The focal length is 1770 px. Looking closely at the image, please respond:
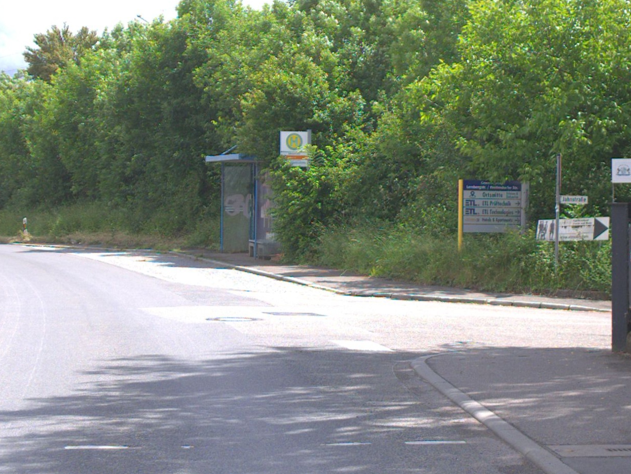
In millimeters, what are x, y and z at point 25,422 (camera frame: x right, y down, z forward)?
(-2036, 1288, 12352)

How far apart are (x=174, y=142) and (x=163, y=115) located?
1155mm

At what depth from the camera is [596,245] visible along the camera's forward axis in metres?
34.1

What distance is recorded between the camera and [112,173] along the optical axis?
76.9 metres

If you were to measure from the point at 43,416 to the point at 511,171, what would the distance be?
25.1 m

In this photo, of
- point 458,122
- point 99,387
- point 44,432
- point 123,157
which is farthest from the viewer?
point 123,157

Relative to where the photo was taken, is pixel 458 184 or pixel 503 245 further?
pixel 458 184

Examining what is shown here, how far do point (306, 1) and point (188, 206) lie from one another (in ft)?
48.8

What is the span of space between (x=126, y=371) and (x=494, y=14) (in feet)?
69.7

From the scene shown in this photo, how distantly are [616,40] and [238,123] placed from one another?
19.2 meters

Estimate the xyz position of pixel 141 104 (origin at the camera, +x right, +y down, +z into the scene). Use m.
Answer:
(-6.21, -4.70, 62.88)

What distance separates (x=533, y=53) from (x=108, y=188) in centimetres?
4312

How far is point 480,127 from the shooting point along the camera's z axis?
41.3 meters

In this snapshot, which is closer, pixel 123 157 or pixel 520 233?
pixel 520 233

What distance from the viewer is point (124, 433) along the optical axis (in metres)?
11.6

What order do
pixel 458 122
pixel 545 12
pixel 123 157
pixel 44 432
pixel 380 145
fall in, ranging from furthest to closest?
1. pixel 123 157
2. pixel 380 145
3. pixel 458 122
4. pixel 545 12
5. pixel 44 432

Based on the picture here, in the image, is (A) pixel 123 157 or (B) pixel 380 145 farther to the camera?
(A) pixel 123 157

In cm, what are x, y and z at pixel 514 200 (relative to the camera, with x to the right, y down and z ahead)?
(405, -74, 3608)

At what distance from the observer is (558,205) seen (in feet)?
119

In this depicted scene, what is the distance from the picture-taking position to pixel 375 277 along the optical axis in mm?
38244

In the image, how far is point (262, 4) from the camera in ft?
209

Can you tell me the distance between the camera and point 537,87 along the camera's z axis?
120ft

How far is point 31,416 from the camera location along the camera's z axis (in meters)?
12.6
